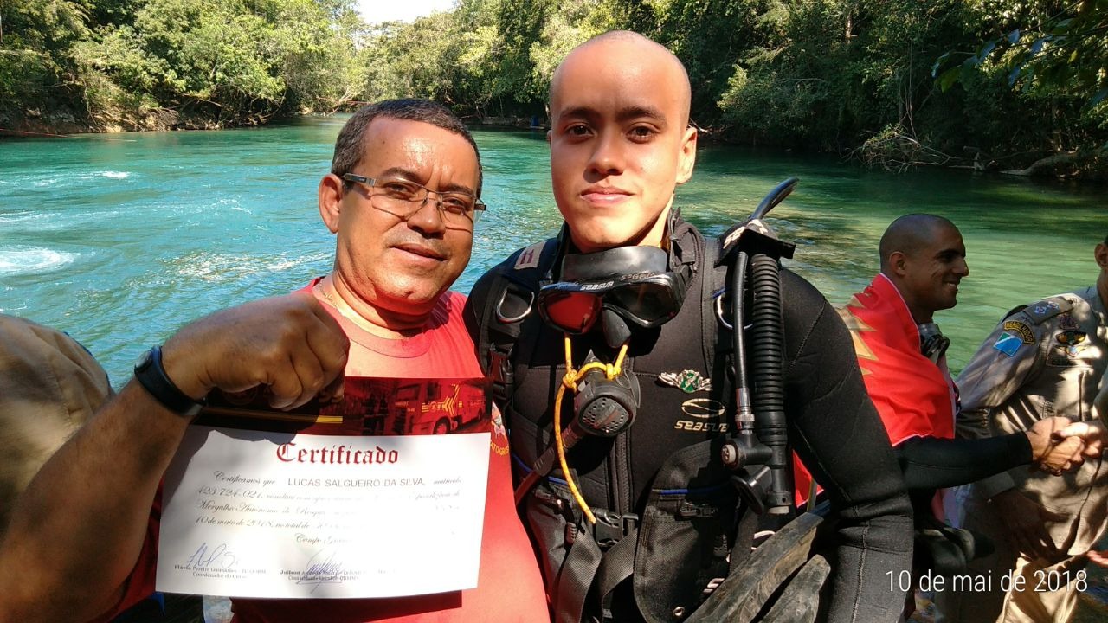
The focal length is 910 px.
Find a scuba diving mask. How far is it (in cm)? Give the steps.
Pixel: (613, 292)
Edge pixels: (538, 303), (684, 280)
Apparent span = √((684 - 538)² + (303 - 280)²) = 148 px
True span ≈ 15.8 cm
Distance from the camera = focal length · true span / apparent span = 910 · 15.8 / 148 = 97.1 cm
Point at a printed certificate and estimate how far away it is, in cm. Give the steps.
Pixel: (329, 495)
Edge pixels: (163, 524), (486, 468)
Apparent span = √((486 - 163)² + (524 - 468)²) = 328 px
True span ≈ 30.4 cm
Distance from the camera = focal length · true span / apparent span = 910 · 30.4 / 328 = 84.3 cm
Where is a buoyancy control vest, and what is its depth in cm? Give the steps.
Pixel: (623, 473)
Edge pixels: (560, 240), (663, 619)
Apparent span = √((663 - 560)² + (619 - 240)²) = 393 px
True span ≈ 43.3 cm
Distance from the camera = focal length · true span / apparent span = 910 · 43.3 / 393 = 100.3 cm
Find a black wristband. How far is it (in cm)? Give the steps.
Pixel: (164, 385)
Edge pixels: (139, 357), (192, 416)
Apparent span = √((192 - 139)² + (416 - 357)²) = 79 px
True span ≈ 6.3 cm
Distance from the camera = focal length · true span / apparent span = 910 · 6.3 / 79 = 72.6 cm
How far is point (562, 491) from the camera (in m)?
1.01
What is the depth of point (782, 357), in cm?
93.1
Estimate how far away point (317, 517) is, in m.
0.84
